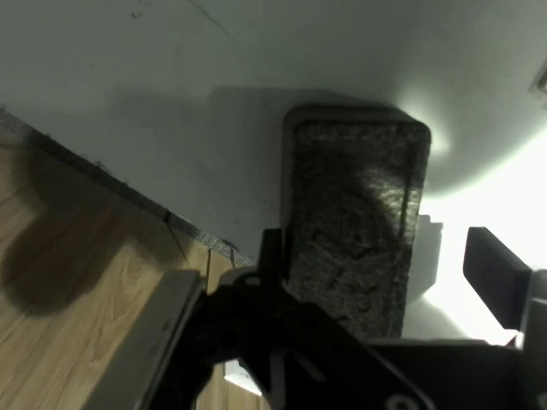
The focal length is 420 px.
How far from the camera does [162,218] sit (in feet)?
3.755

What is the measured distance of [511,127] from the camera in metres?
0.172

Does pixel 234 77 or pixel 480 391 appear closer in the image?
pixel 480 391

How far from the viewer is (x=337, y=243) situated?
0.155 metres

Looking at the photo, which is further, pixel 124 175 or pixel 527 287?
pixel 124 175

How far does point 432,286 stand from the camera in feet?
0.637

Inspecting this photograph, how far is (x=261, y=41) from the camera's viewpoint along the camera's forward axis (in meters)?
0.154

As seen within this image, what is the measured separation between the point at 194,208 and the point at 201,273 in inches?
34.38

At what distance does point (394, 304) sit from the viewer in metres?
0.164

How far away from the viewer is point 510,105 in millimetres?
169

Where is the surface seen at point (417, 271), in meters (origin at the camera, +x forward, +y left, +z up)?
(0.191, -0.067, -0.031)

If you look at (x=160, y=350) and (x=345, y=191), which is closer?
(x=160, y=350)

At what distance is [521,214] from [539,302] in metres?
0.105

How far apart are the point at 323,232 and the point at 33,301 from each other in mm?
609

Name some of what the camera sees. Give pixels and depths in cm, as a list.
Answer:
- dark block (354, 193): 14.9 cm

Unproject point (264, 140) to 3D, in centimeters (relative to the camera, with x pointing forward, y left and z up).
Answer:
(16.5, 0.3, 2.5)

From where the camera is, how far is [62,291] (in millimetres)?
680

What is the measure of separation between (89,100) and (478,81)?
150mm
